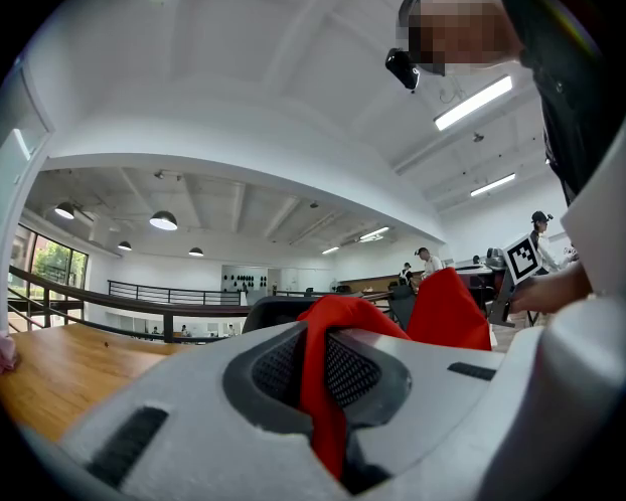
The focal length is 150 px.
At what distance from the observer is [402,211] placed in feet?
8.852

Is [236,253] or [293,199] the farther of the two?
[236,253]

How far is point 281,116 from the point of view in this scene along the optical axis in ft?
5.768

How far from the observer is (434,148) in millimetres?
2289

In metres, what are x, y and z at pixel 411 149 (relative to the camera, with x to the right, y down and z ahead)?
(2.147, -2.200, 2.589)

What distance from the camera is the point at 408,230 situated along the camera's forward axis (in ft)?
9.982

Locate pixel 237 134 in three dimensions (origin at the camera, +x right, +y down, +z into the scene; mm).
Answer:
(-842, -1293, 1321)

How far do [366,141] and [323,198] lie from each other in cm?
190.8

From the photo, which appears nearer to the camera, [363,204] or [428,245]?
[363,204]

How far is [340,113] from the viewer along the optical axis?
199.6cm

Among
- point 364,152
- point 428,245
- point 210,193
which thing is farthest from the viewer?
point 428,245

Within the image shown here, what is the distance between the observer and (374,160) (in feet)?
8.896

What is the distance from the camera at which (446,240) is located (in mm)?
4154

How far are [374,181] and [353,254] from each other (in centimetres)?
516.6

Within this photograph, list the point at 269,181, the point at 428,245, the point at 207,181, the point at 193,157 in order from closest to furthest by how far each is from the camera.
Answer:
the point at 193,157
the point at 269,181
the point at 207,181
the point at 428,245

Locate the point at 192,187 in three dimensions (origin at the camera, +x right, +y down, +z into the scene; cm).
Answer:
(-348.2, -182.0, 349.4)

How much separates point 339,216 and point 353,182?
10.719 ft

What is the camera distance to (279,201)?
469.1 centimetres

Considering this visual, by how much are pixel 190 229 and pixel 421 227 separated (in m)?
8.230

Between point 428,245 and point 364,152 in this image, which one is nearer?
point 364,152

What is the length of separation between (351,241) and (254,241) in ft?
14.872

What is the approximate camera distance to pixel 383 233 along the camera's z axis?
5.907 m

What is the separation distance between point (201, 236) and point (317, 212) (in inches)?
200.95
